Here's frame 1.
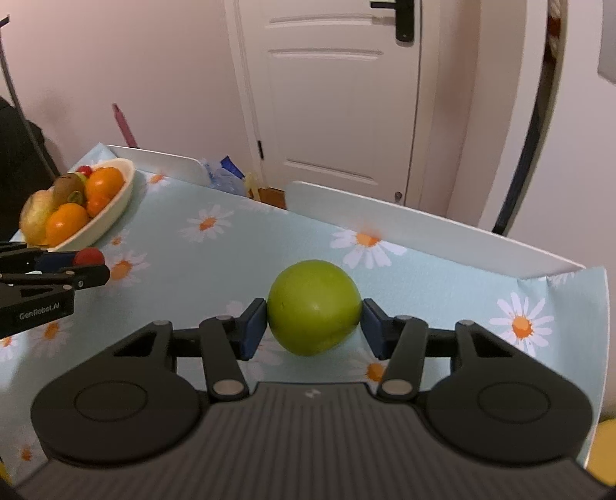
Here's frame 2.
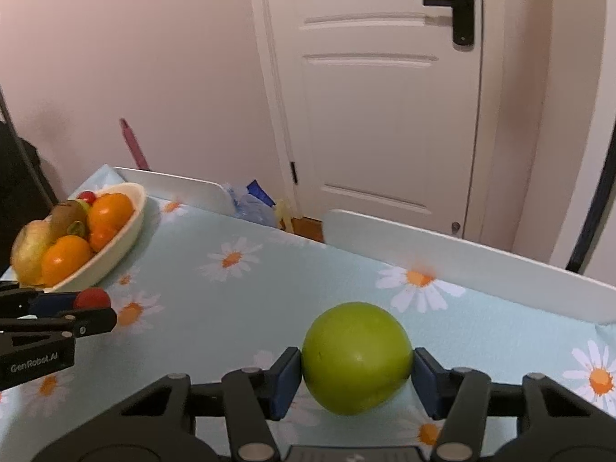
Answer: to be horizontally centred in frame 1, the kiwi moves right.
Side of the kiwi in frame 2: left.
